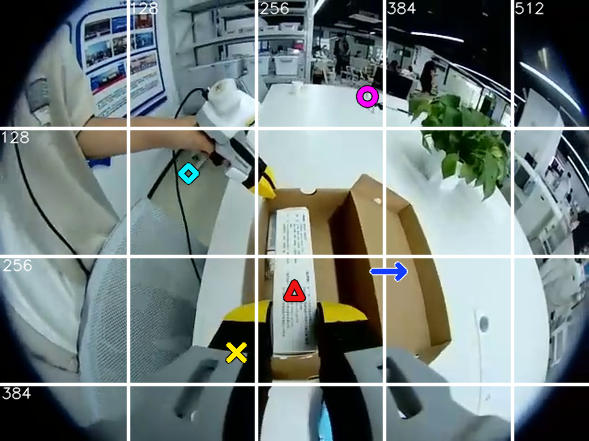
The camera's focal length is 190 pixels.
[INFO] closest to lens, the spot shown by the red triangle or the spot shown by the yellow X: The spot shown by the yellow X.
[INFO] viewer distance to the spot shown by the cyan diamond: 171.7 cm.
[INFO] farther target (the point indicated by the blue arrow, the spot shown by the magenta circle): The spot shown by the magenta circle.
